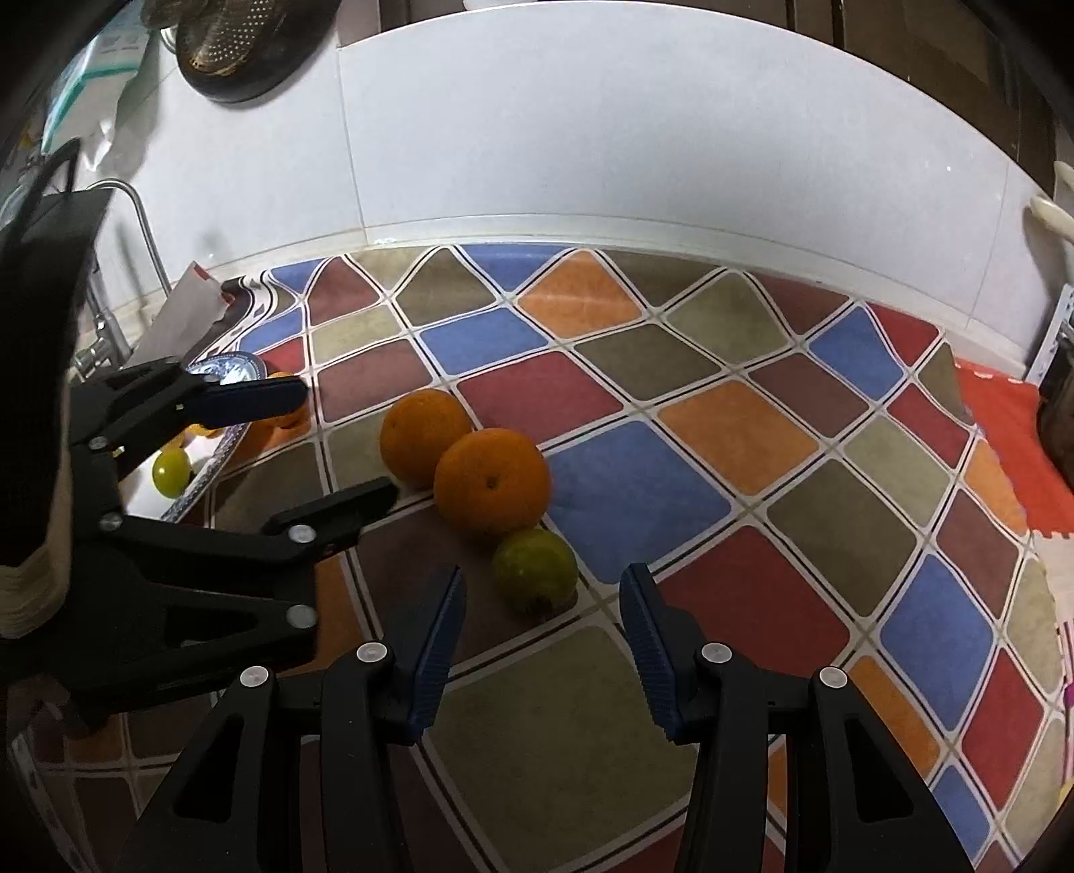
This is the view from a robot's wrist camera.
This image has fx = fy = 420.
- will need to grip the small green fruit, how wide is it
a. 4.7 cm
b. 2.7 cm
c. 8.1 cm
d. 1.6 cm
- b
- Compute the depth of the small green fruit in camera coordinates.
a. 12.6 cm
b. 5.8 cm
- a
